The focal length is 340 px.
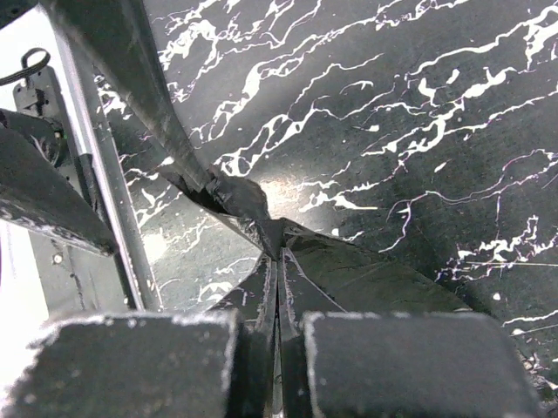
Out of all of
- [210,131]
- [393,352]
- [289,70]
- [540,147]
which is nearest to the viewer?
[393,352]

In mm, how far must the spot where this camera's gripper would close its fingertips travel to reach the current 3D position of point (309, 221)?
149

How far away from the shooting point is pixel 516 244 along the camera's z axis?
0.788 ft

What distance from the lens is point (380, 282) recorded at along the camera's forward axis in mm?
266

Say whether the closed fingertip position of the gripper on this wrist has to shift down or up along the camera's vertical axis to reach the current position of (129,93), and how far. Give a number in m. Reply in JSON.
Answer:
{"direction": "up", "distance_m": 0.049}

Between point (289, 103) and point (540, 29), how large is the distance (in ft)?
0.625

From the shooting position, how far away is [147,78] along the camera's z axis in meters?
0.086

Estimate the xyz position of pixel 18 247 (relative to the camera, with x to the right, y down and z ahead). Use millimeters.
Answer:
(-333, 44, 426)

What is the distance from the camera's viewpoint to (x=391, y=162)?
0.273 m

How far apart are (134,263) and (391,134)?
289 millimetres

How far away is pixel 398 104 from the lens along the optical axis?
0.272m

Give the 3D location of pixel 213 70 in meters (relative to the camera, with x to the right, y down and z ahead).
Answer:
(-0.068, -0.140, 0.334)

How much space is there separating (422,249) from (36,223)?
0.804 feet

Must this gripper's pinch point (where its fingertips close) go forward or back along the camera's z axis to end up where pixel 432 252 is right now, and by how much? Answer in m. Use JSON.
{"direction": "forward", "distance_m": 0.111}

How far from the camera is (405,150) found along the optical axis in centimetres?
26.9

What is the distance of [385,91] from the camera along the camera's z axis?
10.84 inches

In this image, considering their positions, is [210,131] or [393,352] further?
[210,131]

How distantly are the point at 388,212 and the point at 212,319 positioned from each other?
256 mm

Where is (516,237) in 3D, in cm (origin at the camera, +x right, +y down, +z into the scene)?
(16.7, 1.8, 24.0)

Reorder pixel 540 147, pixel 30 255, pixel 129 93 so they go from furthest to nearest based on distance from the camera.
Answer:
pixel 30 255 → pixel 540 147 → pixel 129 93

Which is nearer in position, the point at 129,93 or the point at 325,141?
the point at 129,93

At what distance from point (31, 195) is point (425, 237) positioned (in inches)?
9.74

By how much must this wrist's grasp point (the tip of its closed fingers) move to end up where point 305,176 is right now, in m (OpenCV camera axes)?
(0.022, -0.051, 0.149)

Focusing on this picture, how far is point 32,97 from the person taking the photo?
1.355ft

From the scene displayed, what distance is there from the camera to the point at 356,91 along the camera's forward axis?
0.931 ft

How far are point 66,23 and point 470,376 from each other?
0.296 ft

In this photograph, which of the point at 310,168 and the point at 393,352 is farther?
the point at 310,168
